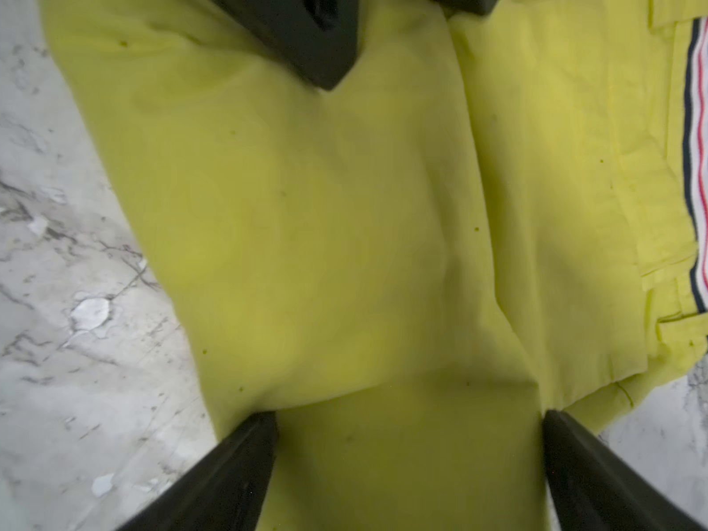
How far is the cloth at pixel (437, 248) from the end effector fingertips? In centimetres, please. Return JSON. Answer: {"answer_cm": 5.7}
